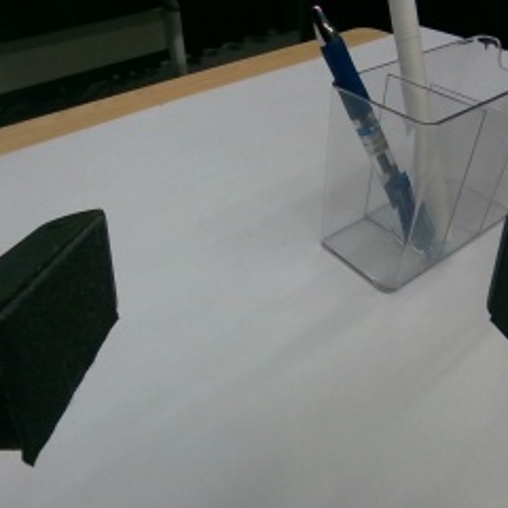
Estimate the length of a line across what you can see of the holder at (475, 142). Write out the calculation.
Actual size ≈ 16.4 cm
Opposite edges: (341, 259), (497, 43)
Size in the image = √((497 − 341)² + (259 − 43)²) = 266 px
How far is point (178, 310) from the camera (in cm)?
25.4
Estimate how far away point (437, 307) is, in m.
0.251
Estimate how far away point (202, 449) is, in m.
0.195
